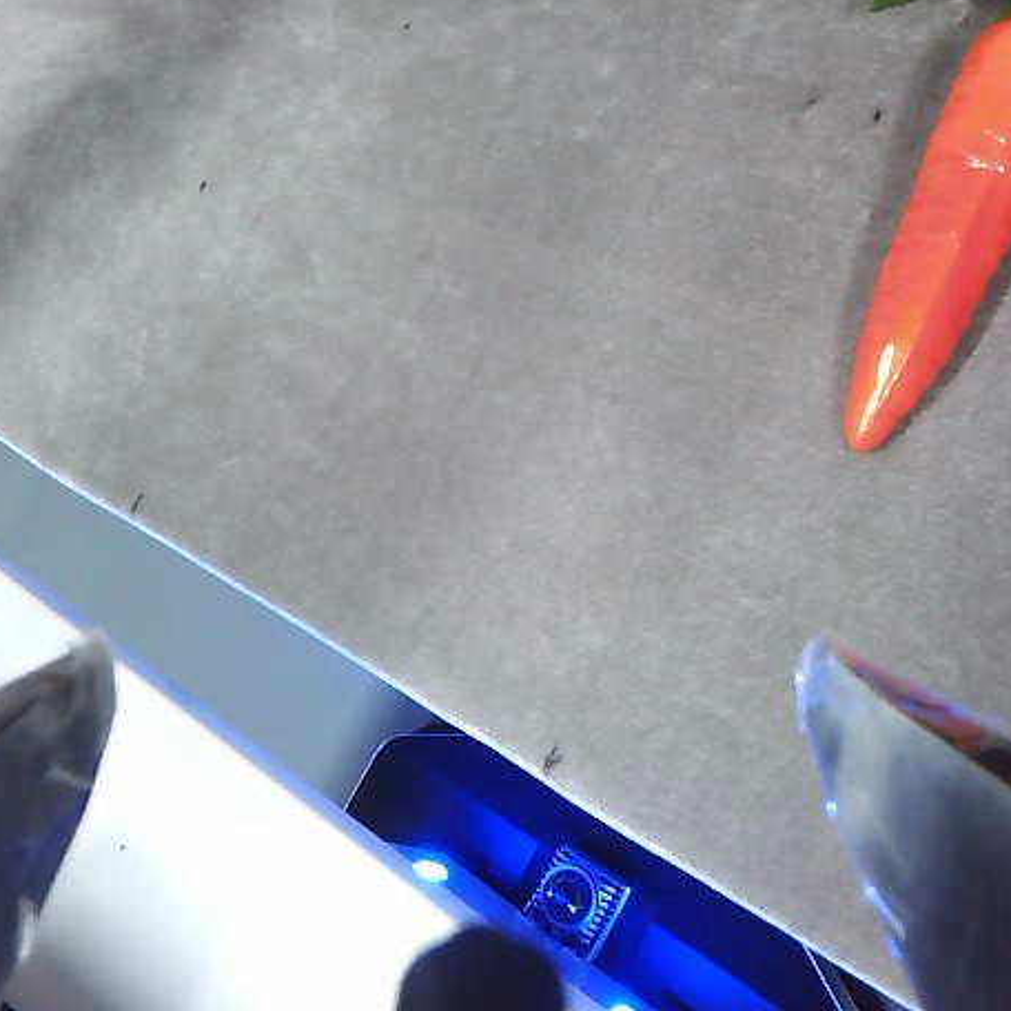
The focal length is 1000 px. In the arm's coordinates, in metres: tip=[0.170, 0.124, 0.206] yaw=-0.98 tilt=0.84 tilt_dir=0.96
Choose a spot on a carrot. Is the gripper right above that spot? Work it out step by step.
Carrot: pixel (969, 191)
Where the gripper would land: (706, 801)
Offset right in the picture ≈ 0.098 m
Offset up in the picture ≈ 0.166 m
Picture right, in the arm's axes = (cos(yaw), sin(yaw)) = (cos(-0.98), sin(-0.98)) = (0.557, -0.830)
Picture up, in the arm's axes = (-sin(yaw), cos(yaw)) = (0.830, 0.557)
Move = offset right × picture right + offset up × picture up = 0.098 × (0.557, -0.830) + 0.166 × (0.830, 0.557) = (0.192, 0.011) m
New position = tip + move = (0.170, 0.124) + (0.192, 0.011) = (0.362, 0.135) m
Distance to move = √(0.192² + 0.011²) = 0.192 m
Lined up (within 0.02 m)? 0.192 ≥ 0.02, so no
